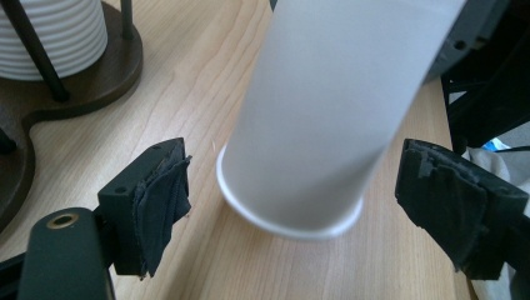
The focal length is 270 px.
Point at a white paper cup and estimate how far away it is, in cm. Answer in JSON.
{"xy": [348, 53], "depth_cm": 8.1}
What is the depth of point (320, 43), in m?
0.08
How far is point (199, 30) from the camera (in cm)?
23.1
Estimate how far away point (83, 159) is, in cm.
14.9
